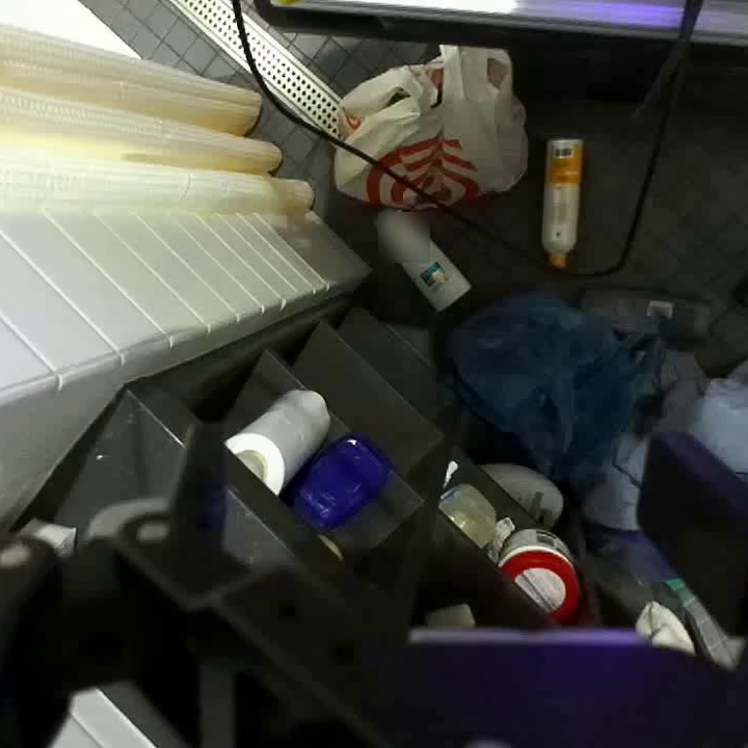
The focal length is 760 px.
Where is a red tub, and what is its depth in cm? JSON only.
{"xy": [543, 578], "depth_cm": 95.1}
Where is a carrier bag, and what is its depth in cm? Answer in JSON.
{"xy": [430, 136], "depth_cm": 113.2}
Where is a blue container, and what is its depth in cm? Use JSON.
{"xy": [341, 482], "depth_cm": 82.0}
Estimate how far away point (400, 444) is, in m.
1.09
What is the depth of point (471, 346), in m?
1.30
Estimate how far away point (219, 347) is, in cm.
77.8
